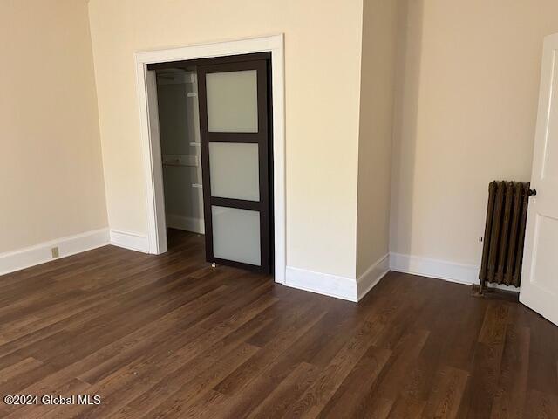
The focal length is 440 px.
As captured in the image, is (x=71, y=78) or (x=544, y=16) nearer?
(x=544, y=16)

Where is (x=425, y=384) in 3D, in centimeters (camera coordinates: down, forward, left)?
(101, 254, -85)

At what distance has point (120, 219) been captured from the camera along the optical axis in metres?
5.24

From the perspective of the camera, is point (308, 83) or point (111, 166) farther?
point (111, 166)

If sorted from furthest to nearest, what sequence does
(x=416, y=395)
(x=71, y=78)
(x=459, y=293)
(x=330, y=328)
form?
(x=71, y=78)
(x=459, y=293)
(x=330, y=328)
(x=416, y=395)

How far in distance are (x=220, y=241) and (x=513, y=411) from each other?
9.79 feet

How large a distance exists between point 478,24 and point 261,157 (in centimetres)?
212

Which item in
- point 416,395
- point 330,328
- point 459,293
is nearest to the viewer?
point 416,395

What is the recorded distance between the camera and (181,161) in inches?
232

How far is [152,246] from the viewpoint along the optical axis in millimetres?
4984

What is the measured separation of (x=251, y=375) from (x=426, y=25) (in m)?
3.23

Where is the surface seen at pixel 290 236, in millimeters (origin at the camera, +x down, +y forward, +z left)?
(239, 3943, -106)

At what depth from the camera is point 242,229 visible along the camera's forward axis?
14.3 feet

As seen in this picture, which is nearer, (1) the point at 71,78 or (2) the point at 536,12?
(2) the point at 536,12

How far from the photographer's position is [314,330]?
3188 mm

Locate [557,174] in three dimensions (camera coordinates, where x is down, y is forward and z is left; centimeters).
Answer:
(-25, 312, -198)

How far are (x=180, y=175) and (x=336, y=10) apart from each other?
3.36 metres

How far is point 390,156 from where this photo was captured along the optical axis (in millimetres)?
4141

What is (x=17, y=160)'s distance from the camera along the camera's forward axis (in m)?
4.43

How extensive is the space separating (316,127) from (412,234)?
147 centimetres

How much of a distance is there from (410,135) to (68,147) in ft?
12.0

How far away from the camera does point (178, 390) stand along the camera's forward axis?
2504 millimetres

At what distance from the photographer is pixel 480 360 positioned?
2768 millimetres
